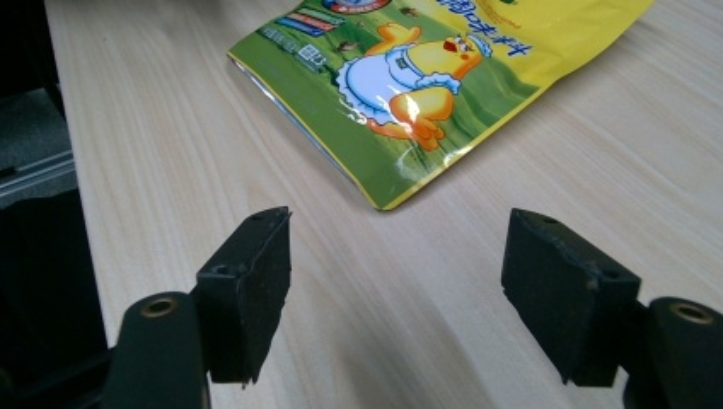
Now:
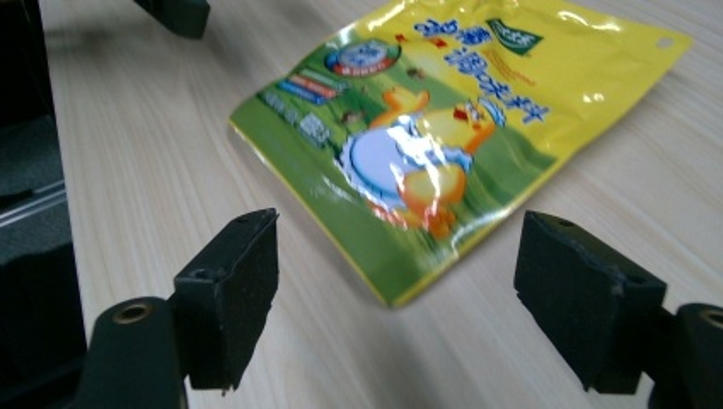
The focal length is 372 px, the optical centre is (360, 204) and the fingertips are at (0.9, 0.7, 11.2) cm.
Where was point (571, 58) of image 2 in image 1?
[554, 6]
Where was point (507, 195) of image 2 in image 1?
[491, 117]
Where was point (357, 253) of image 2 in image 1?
[350, 162]
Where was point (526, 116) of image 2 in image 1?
[511, 51]
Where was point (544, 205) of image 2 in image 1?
[526, 131]
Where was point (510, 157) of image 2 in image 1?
[495, 84]
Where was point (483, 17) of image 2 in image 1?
out of view
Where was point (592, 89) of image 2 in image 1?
[572, 31]
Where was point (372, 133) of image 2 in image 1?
[367, 59]
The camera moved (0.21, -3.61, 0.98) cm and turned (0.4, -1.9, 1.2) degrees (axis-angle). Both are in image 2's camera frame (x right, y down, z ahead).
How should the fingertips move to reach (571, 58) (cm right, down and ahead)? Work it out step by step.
Match in image 1: (554, 6)
Lens distortion: small
Without the rotation = (554, 6) rotated by (-0.4, 1.9, -1.2) degrees = (565, 2)
Shift in y = 2 - 58 = -56 px
Pixels from centre = 2 - 204 = -202 px
Depth = (focal length * move down - pixels from centre * move ahead) / shift = (372 * (-3.61) - (-202) * 0.98) / (-56) = (-1342.92 - (-197.96)) / (-56) = -1144.96 / (-56) = 20.4 cm
Right of the camera: about 11.7 cm
Down from the camera: about -8.1 cm
Offset = (right, down, depth) - fingertips = (11.7, -8.1, 20.4) - (0.9, 0.7, 11.2) = (10.8, -8.8, 9.2) cm
Between the fingers? no
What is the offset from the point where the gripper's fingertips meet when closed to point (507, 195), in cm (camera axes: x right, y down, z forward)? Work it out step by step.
Match in image 1: (491, 117)
Lens distortion: small
Without the rotation = (491, 117) rotated by (-0.4, 1.9, -1.2) degrees = (503, 116)
Shift in y = 116 - 195 = -79 px
Pixels from centre = 116 - 204 = -88 px
Depth = (focal length * move down - pixels from centre * move ahead) / shift = (372 * (-3.61) - (-88) * 0.98) / (-79) = (-1342.92 - (-86.24)) / (-79) = -1256.68 / (-79) = 15.9 cm
Right of the camera = (x - centre x) * depth / focal length = (507 - 360) * 15.9 / 372 = 6.3 cm
Down from the camera = (y - centre y) * depth / focal length = (195 - 204) * 15.9 / 372 = -0.4 cm
Offset = (right, down, depth) - fingertips = (6.3, -0.4, 15.9) - (0.9, 0.7, 11.2) = (5.4, -1.1, 4.7) cm
Between the fingers? no
